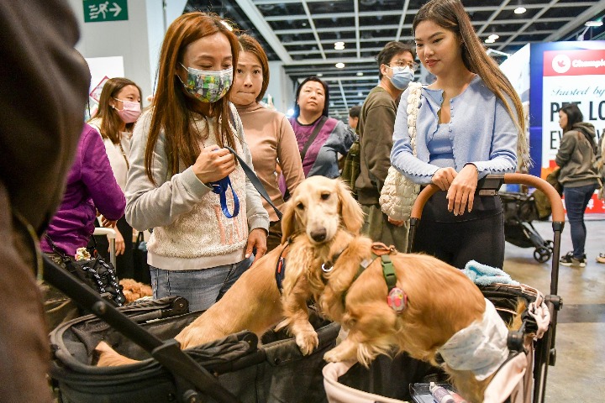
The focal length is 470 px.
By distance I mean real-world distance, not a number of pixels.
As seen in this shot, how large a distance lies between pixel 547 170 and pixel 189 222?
28.2ft

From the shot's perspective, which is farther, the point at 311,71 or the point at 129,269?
the point at 311,71

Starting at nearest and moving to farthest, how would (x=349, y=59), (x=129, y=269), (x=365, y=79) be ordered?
(x=129, y=269)
(x=349, y=59)
(x=365, y=79)

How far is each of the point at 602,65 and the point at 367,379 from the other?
9.50 m

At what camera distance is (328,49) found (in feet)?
41.0

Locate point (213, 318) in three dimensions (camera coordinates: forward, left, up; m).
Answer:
(1.33, 0.25, -0.33)

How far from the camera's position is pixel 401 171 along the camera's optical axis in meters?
1.67

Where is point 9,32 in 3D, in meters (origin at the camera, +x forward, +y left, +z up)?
(0.38, 0.24, 0.14)

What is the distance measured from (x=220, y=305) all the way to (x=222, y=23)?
2.77 ft

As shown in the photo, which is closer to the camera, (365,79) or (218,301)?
(218,301)

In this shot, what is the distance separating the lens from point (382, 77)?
127 inches

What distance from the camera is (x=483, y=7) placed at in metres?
9.37

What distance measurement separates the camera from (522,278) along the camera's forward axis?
4.93 metres

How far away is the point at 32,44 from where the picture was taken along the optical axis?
1.34 feet

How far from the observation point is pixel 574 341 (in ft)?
10.8

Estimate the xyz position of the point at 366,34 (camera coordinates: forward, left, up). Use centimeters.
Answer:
(1120, -152, 395)

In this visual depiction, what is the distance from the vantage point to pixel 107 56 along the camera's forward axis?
4934mm

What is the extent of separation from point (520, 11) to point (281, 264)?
10.5 metres

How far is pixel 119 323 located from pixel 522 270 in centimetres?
527

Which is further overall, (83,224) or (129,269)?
(129,269)

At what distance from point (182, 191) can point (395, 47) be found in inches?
93.0

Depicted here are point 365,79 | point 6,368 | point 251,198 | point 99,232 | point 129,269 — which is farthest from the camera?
point 365,79

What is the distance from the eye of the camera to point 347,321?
3.85ft
